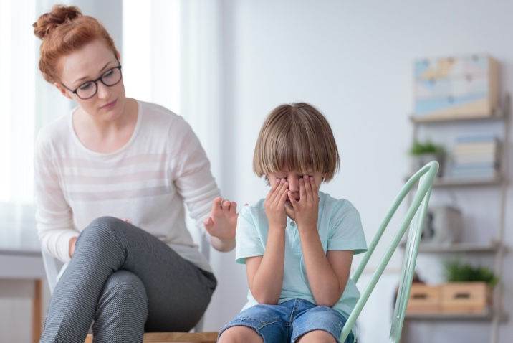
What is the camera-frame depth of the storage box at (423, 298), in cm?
685.2
